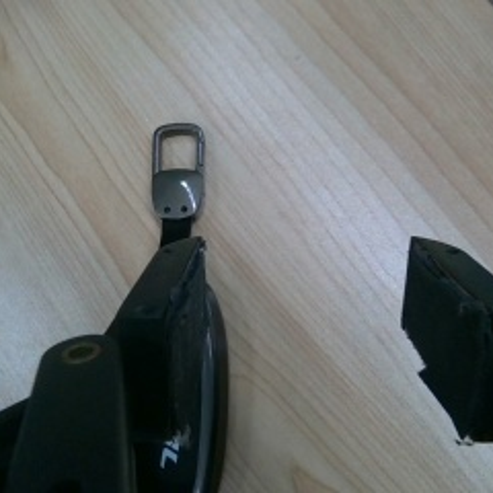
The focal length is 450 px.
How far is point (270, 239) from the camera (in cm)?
18.2
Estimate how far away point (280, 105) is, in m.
0.19
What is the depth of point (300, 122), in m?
0.19
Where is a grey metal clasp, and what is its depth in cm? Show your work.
Pixel: (177, 183)
Endpoints: (155, 171), (202, 171)
Apparent span = 202 − 155 = 47 px
True span ≈ 1.9 cm
Depth = focal length × true span ÷ apparent span = 450 × 1.9 ÷ 47 = 18.2 cm
